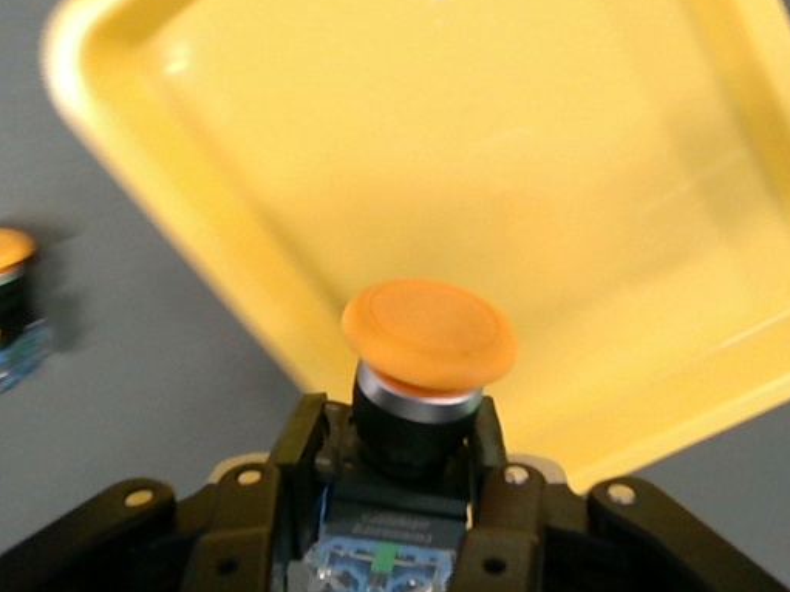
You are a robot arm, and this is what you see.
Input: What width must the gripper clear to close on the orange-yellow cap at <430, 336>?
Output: That'd be about 0.039 meters.
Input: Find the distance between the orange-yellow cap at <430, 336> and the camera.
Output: The depth is 0.128 meters.
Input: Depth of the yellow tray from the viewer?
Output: It's about 0.267 meters away.
